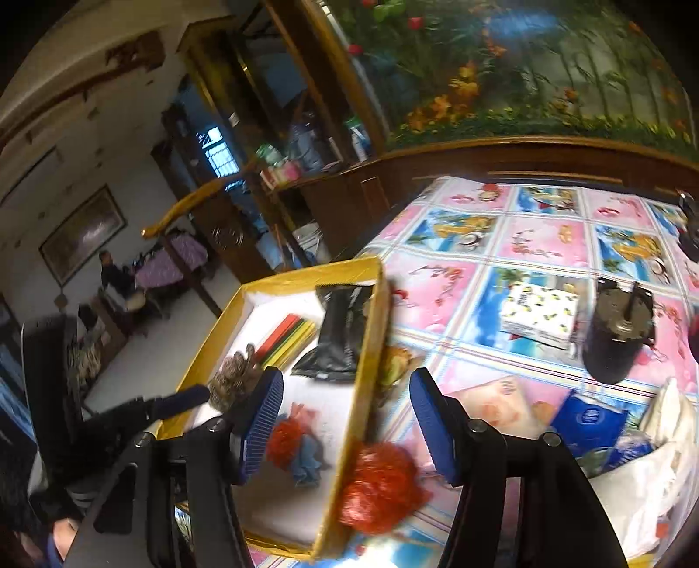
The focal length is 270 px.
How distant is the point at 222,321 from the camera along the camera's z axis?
1.185 ft

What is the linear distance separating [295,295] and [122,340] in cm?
424.1

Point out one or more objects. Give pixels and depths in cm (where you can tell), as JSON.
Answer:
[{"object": "lemon-print tissue box", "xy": [540, 313], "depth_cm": 19.4}, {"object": "pink pack", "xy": [498, 406], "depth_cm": 14.1}, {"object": "red mesh puff", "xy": [380, 490]}, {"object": "white bag", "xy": [655, 463]}, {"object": "patterned tablecloth", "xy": [546, 245], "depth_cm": 28.5}, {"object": "blue pack", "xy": [586, 420]}]

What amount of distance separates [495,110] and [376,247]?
1.085m

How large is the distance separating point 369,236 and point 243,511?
46.0 cm

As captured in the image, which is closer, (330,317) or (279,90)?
(330,317)

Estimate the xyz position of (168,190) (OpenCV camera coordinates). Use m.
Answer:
(-3.160, -1.995, 3.751)

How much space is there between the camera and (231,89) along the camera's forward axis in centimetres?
148.5

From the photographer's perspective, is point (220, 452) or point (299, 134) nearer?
point (220, 452)

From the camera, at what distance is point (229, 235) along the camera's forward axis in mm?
824

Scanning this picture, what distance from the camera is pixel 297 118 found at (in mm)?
1653

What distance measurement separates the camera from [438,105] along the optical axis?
0.967m

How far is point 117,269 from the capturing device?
2.619 m

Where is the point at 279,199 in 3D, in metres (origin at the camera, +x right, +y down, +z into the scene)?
(-0.535, -0.834, 2.029)

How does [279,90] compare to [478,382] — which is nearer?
[478,382]

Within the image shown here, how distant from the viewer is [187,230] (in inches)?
154.00

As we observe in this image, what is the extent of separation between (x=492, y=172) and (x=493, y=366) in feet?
3.825

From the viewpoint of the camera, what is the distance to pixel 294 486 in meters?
0.185
